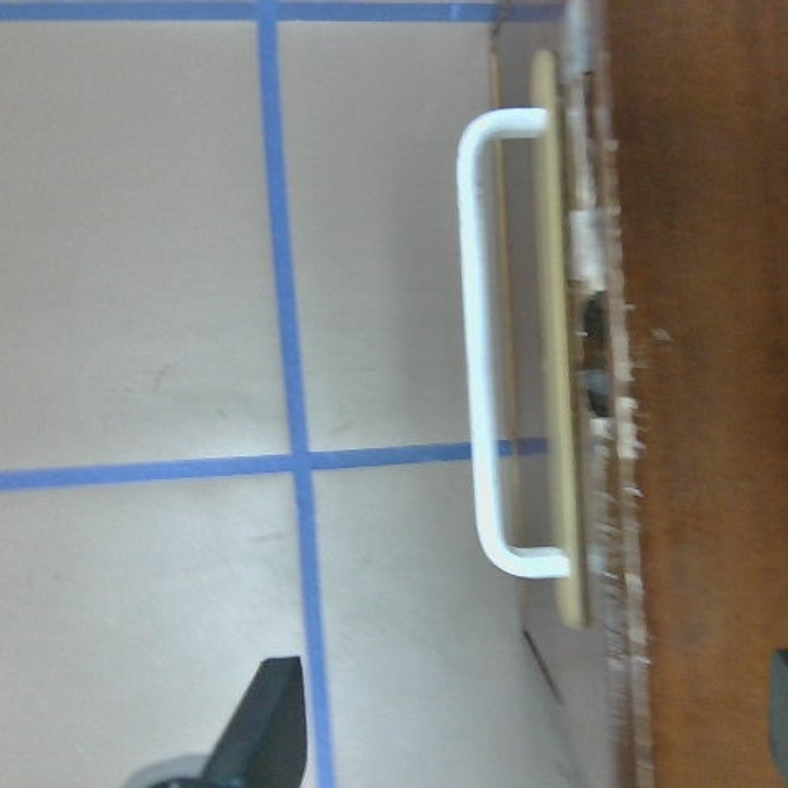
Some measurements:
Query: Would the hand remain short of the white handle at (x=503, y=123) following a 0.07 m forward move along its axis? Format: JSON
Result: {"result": true}
